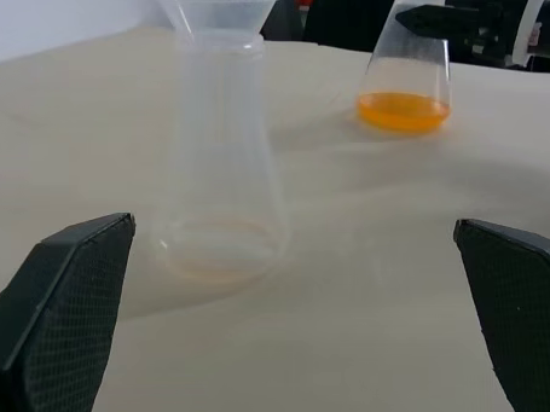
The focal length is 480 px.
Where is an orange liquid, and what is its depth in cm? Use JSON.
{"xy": [389, 110], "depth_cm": 43.2}
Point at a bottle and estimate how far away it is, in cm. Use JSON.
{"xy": [405, 86], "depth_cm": 41.7}
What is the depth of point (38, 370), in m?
0.06
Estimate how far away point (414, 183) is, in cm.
35.7
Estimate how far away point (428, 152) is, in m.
0.41
